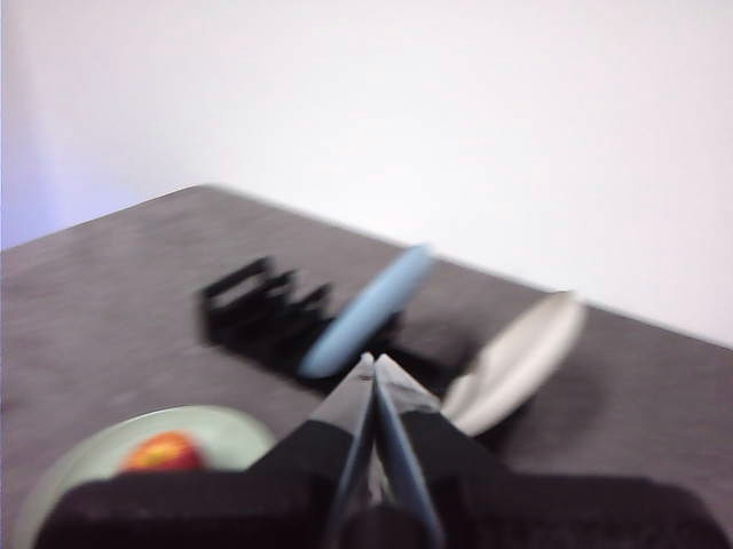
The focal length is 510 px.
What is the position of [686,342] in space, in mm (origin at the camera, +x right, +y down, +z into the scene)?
(433, 97, 722)

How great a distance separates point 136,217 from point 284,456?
1011 mm

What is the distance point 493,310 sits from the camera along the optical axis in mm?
767

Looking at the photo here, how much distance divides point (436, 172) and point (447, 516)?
2.624 feet

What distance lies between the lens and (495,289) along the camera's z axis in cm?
82.1

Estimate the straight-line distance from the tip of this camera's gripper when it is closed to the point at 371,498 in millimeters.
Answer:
32

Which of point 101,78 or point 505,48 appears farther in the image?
point 101,78

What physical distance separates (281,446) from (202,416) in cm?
50.3

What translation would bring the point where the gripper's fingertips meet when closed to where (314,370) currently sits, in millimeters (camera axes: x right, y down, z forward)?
(-61, 72, 384)

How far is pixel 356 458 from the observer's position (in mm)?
96

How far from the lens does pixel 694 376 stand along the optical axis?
65.9cm

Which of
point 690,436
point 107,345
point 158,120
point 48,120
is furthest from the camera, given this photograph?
point 48,120

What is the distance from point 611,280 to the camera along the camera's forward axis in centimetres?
76.8

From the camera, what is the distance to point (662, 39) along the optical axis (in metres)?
0.616

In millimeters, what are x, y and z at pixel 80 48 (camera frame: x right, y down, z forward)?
(-626, -478, 1100)

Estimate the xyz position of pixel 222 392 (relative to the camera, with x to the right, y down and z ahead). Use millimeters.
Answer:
(-177, 139, 599)

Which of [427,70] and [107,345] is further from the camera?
[427,70]

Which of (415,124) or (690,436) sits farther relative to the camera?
(415,124)

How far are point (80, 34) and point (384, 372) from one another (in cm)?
125.6

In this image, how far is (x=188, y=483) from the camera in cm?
5.6

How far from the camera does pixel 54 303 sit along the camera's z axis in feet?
2.392

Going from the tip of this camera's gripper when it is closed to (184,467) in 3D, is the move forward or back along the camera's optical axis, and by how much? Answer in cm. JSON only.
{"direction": "forward", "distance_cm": 29.6}

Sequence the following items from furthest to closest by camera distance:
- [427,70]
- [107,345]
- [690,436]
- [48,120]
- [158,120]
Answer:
[48,120] > [158,120] > [427,70] > [107,345] > [690,436]

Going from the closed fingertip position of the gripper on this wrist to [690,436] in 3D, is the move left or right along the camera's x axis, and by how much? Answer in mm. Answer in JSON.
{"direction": "right", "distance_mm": 345}

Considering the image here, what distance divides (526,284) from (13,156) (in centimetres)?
123.3

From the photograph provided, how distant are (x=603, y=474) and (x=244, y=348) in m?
0.425

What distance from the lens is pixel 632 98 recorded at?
2.154 feet
